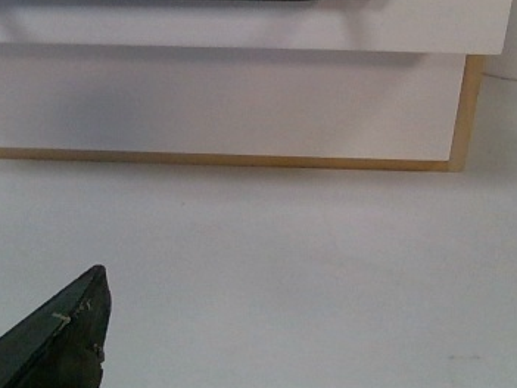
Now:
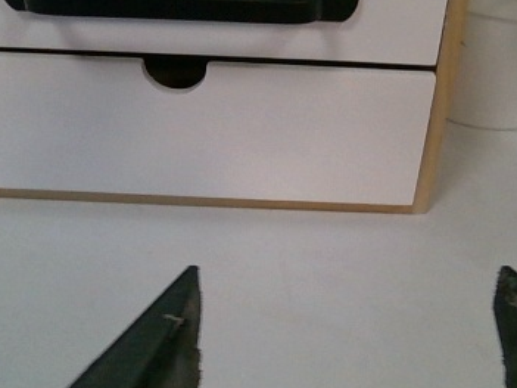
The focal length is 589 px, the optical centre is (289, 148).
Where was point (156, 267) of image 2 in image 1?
[190, 217]
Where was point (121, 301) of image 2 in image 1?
[154, 250]
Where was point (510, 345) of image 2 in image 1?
on the gripper
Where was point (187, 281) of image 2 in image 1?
on the gripper
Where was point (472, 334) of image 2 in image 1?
out of view
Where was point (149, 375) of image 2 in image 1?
on the gripper
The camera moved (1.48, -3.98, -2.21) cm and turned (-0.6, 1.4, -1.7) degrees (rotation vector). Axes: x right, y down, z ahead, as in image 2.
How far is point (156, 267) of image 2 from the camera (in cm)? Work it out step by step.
Same point in image 1: (190, 217)
Lens distortion: small
Without the rotation = (190, 217) rotated by (0.6, -1.4, 1.7) degrees = (173, 208)
Parallax in y = 208 − 267 = -59 px
Pixels from centre = 208 − 148 = 60 px
Depth = (focal length × move down − pixels from centre × move ahead) / parallax = (589 × (-3.98) − 60 × (-2.21)) / (-59) = (-2344.22 − (-132.6)) / (-59) = -2211.62 / (-59) = 37.5 cm
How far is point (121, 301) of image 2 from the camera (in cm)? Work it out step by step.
Same point in image 1: (154, 250)
Lens distortion: small
Without the rotation = (154, 250) rotated by (0.6, -1.4, 1.7) degrees = (136, 240)
Parallax in y = 240 − 301 = -61 px
Pixels from centre = 240 − 148 = 92 px
Depth = (focal length × move down − pixels from centre × move ahead) / parallax = (589 × (-3.98) − 92 × (-2.21)) / (-61) = (-2344.22 − (-203.32)) / (-61) = -2140.9 / (-61) = 35.1 cm
